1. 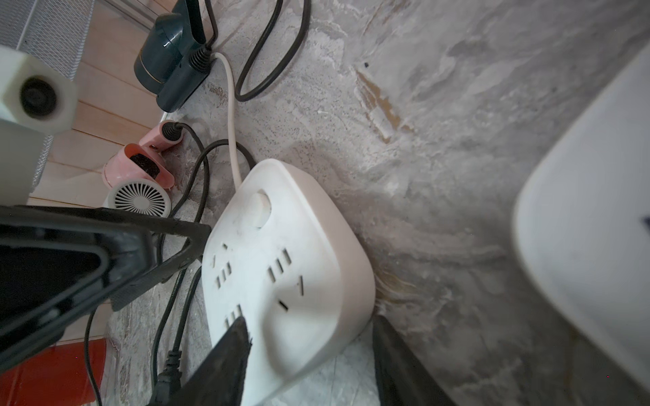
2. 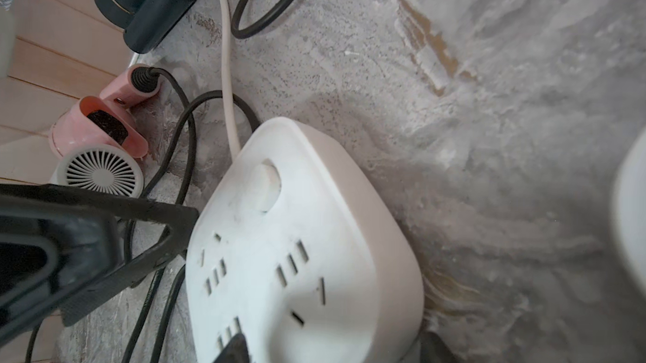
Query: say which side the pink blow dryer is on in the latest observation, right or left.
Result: left
